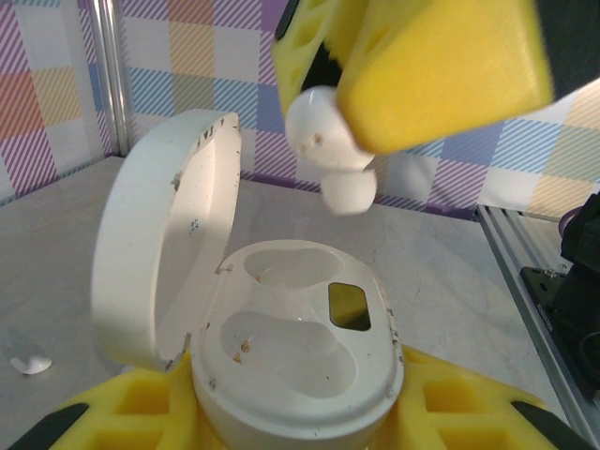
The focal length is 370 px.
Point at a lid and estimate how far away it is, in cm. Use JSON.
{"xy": [151, 244], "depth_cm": 5.5}
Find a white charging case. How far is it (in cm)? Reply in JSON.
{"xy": [286, 379], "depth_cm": 6.3}
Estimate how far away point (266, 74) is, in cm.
67.1
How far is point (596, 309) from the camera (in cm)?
36.9
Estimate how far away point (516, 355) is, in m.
0.365
